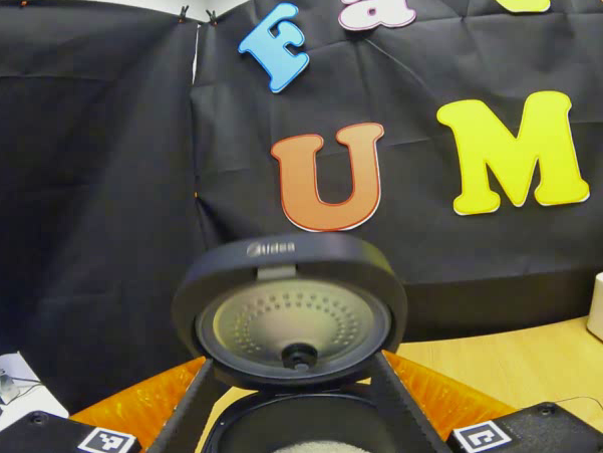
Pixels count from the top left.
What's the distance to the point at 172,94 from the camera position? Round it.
89 centimeters
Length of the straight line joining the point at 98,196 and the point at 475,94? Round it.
99 centimeters
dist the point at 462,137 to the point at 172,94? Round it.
86 centimeters
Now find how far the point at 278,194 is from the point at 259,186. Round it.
6 centimeters
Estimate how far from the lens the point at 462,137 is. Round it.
63 centimeters
